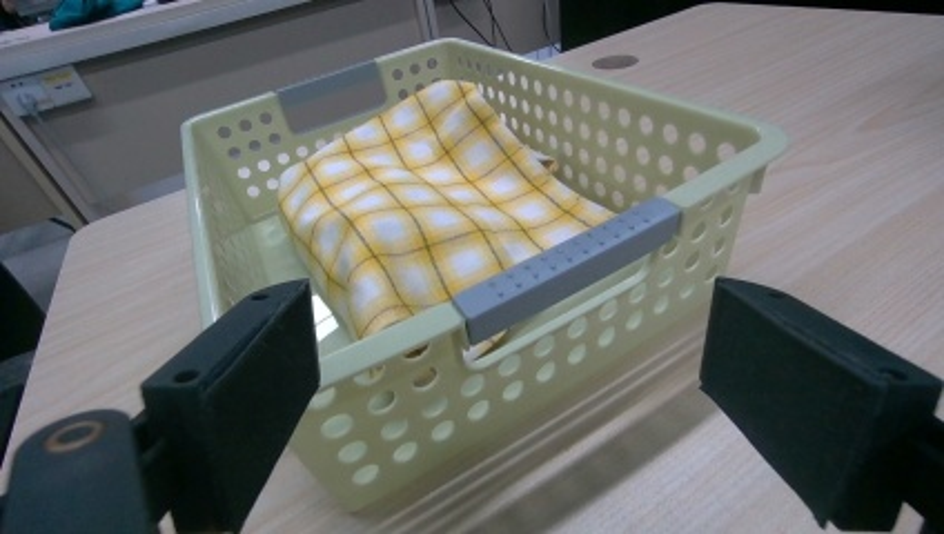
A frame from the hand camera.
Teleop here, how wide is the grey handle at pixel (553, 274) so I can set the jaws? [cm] 1.4
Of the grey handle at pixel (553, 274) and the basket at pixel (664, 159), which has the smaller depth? grey handle
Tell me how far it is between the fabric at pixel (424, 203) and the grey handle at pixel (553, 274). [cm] 13.6
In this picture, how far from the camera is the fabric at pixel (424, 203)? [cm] 26.0
